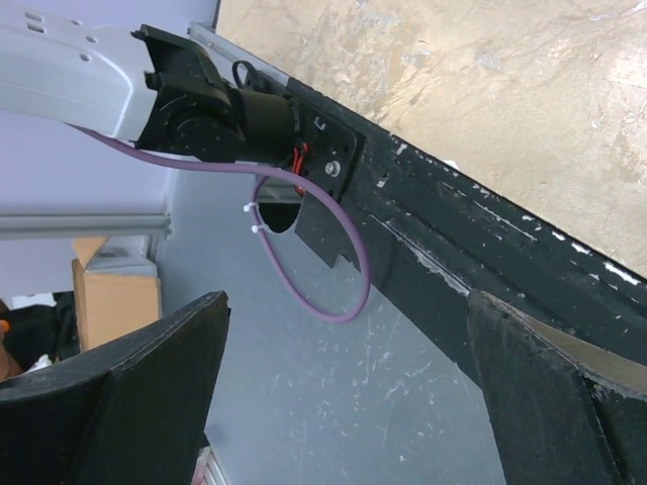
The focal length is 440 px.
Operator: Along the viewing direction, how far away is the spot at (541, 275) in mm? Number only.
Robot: 244
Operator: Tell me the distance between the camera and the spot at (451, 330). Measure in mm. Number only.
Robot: 290
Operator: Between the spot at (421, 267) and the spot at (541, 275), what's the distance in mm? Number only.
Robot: 86
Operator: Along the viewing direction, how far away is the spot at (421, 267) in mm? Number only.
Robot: 309
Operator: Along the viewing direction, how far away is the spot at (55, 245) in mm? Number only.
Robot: 823
